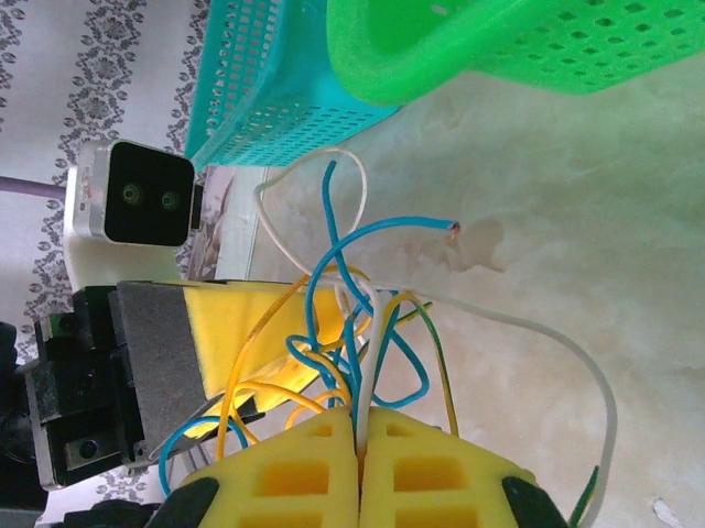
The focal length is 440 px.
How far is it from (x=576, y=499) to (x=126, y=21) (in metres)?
0.772

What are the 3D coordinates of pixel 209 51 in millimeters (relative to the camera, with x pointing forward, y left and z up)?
(431, 143, 218)

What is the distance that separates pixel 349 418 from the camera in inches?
3.32

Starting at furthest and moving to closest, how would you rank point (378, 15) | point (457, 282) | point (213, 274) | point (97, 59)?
point (97, 59) > point (213, 274) > point (457, 282) > point (378, 15)

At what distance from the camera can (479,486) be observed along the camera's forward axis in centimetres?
6.1

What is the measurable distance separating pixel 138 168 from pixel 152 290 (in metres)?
0.069

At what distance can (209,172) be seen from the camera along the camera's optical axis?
2.101ft

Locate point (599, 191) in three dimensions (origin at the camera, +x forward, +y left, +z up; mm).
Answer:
(166, -96, 30)

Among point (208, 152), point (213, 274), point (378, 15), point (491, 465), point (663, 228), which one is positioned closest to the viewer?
point (491, 465)

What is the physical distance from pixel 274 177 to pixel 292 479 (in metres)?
0.450

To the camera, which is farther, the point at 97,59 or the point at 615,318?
the point at 97,59

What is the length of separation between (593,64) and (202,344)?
0.506 ft

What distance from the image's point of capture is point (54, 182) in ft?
1.976

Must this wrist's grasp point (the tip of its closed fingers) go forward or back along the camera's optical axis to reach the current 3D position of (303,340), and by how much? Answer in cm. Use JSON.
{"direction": "forward", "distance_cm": 3.8}

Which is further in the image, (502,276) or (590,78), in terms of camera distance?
(502,276)

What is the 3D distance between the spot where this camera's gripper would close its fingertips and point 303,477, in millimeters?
24

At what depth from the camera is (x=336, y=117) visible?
11.50 inches

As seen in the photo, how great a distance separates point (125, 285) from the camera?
144mm

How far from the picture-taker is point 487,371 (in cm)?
19.8

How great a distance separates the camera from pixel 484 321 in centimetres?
20.4

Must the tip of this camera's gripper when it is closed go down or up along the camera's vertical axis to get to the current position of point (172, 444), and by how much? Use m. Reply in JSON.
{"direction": "down", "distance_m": 0.021}

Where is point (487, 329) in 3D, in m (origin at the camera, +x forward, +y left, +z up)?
(0.202, -0.063, -0.028)

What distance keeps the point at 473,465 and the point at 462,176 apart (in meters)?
0.190

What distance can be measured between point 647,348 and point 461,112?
157mm

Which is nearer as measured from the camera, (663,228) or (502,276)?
(663,228)

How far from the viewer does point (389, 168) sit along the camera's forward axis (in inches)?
11.73

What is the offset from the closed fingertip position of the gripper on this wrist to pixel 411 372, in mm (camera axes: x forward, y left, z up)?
(149, -32, -23)
